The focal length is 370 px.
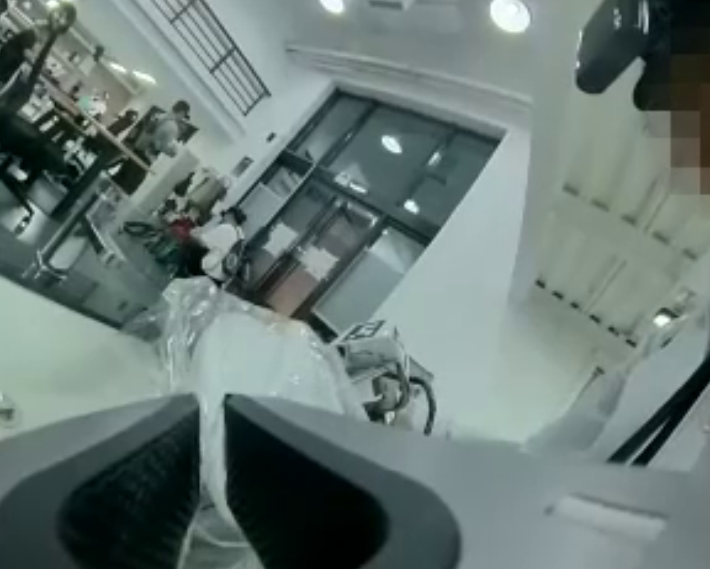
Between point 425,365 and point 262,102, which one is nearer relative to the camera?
point 425,365

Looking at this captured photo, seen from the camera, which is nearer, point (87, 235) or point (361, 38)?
point (87, 235)

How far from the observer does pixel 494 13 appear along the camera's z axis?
4.029 m

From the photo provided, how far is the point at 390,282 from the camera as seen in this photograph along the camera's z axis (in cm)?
532.2

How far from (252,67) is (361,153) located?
2742 millimetres

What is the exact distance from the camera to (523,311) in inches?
177.80

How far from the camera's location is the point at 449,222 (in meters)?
5.019

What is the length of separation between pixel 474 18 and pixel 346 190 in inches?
123.89

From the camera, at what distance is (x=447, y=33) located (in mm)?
5078

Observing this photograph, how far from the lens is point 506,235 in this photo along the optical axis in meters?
4.781

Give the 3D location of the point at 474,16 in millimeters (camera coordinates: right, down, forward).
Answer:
(1916, -3511, 4574)

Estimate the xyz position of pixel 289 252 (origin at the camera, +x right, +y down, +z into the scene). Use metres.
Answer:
(-0.997, -0.491, 5.843)

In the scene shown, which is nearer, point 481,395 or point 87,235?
point 87,235

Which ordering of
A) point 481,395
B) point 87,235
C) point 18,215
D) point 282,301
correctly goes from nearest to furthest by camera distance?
1. point 87,235
2. point 18,215
3. point 481,395
4. point 282,301

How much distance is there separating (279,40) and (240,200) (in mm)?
3415

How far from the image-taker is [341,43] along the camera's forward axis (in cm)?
621.2

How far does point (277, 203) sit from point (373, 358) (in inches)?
238.01

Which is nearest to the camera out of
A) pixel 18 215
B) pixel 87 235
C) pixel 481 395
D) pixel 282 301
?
pixel 87 235

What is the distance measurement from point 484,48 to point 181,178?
554.8 cm

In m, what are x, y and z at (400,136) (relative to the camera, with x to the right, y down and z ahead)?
(0.835, -2.349, 6.006)

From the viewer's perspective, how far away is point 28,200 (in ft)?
5.562

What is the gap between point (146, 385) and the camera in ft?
1.615

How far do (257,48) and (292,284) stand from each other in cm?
458.4
